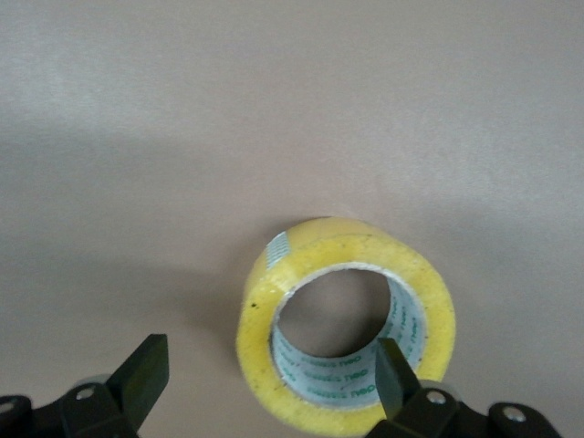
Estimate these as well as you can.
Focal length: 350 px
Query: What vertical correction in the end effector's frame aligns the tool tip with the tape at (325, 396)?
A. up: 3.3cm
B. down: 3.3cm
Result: B
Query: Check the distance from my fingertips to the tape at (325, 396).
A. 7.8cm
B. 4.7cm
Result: B
